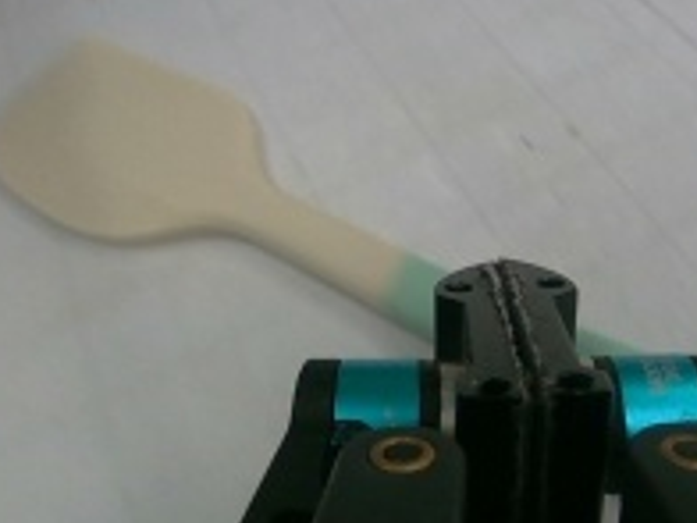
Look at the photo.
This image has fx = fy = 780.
**Question:** Range to point (232, 293)?
A: 14 cm
B: 27 cm
**Answer:** A

**Question:** Point (684, 425) and point (119, 179): which one is nearer to the camera?
A: point (684, 425)
B: point (119, 179)
**Answer:** A

**Question:** please estimate depth for point (613, 172)
A: 20 cm
B: 13 cm
**Answer:** B

**Question:** Can you measure point (232, 293) to point (264, 250), in cm?
**Answer:** 1 cm.

**Question:** Tell me the distance from the viewpoint to point (264, 250).
A: 9 cm
B: 14 cm
**Answer:** B

**Question:** I want to know how far point (321, 236) is from the camera.
A: 3 cm
B: 5 cm
C: 14 cm
D: 8 cm
**Answer:** C

**Question:** Give the depth of point (108, 350) relative to the camera.
A: 7 cm
B: 4 cm
C: 14 cm
**Answer:** C

